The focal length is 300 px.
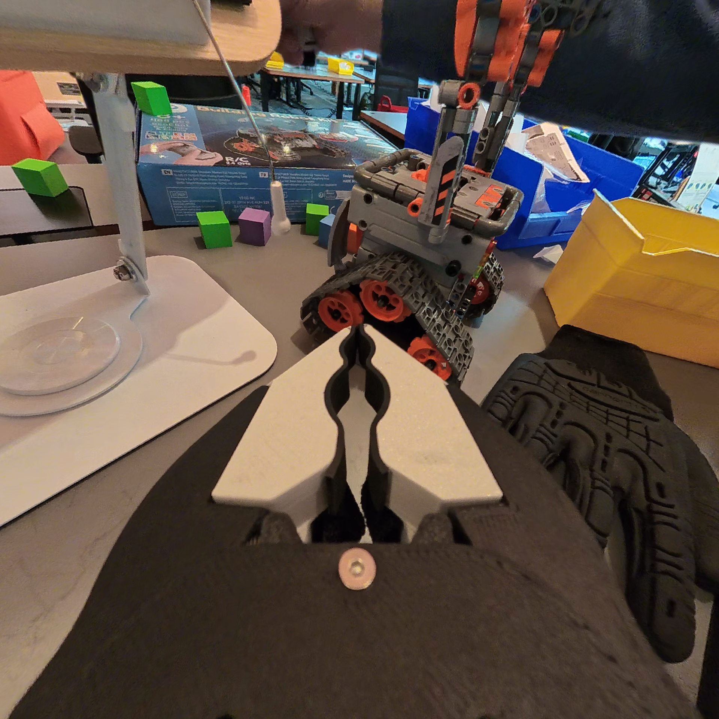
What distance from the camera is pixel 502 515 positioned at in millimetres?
61

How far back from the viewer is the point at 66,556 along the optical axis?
5.22 inches

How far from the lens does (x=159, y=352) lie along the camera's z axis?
8.12 inches

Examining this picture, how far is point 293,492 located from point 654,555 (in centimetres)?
19.7

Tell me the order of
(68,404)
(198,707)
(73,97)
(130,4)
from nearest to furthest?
(198,707) < (130,4) < (68,404) < (73,97)

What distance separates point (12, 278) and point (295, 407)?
0.297m

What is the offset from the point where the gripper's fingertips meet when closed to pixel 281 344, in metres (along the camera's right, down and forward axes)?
(-0.061, 0.004, 0.082)

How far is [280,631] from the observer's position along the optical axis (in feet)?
0.140

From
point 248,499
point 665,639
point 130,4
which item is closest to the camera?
point 248,499

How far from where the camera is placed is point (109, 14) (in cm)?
9.9

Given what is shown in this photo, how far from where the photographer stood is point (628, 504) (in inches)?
6.74

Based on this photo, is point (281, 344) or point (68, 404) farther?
point (281, 344)

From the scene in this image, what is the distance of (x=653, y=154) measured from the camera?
3.884 m

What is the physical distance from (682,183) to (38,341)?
91.17 inches

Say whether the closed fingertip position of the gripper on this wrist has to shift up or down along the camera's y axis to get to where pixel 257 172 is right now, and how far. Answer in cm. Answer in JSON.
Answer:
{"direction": "up", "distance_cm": 17.6}

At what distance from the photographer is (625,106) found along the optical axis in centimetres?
24.7

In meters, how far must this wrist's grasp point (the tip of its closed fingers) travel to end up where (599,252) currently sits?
0.254

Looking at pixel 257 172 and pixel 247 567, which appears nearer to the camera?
pixel 247 567

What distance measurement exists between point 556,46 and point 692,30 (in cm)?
14.3

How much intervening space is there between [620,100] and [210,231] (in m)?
0.368

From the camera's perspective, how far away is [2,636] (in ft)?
0.376

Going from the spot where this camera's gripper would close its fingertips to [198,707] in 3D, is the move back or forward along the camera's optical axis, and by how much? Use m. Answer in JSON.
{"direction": "back", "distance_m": 0.115}

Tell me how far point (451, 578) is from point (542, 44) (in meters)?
0.255

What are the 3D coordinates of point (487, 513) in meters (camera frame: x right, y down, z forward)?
(0.026, 0.031, 0.061)

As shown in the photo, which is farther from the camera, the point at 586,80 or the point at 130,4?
the point at 586,80

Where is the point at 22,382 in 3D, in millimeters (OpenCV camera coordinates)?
(-190, 13, 170)

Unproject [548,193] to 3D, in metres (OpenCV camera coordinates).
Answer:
(0.299, -0.263, 0.476)
